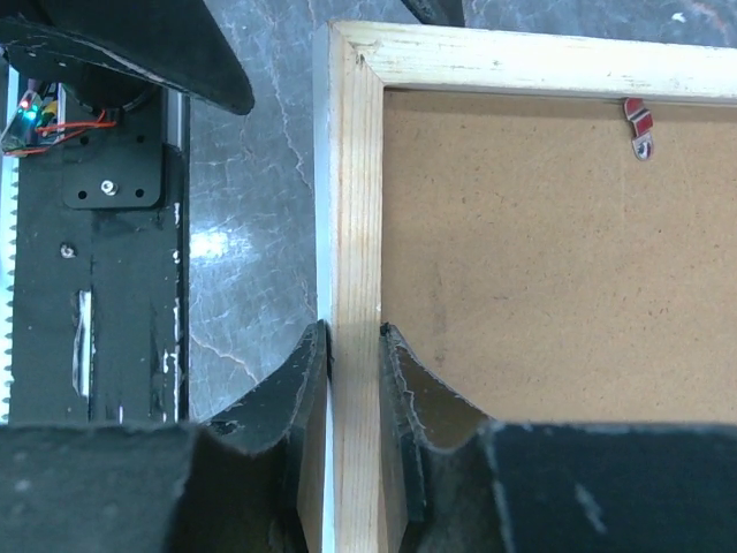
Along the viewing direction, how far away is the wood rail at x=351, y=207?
133 millimetres
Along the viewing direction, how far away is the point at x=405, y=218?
153 millimetres
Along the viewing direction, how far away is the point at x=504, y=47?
137 millimetres
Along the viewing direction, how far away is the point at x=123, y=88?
331 millimetres
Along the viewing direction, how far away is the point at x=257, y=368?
346 millimetres
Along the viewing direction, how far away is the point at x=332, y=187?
131 millimetres
